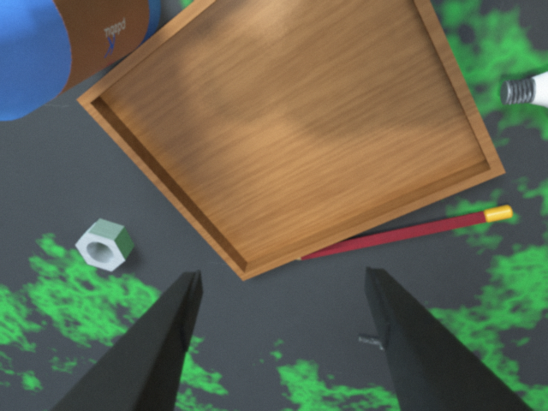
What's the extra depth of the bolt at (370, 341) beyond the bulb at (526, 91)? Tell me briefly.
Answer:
5.2 in more distance.
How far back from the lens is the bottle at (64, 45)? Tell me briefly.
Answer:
Depth: 5.3 in.
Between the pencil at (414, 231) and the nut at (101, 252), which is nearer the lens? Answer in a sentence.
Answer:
Pretty sure it's the pencil.
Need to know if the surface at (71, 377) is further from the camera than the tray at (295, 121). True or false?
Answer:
true
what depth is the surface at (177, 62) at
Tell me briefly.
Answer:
Somewhere near 8.6 in.
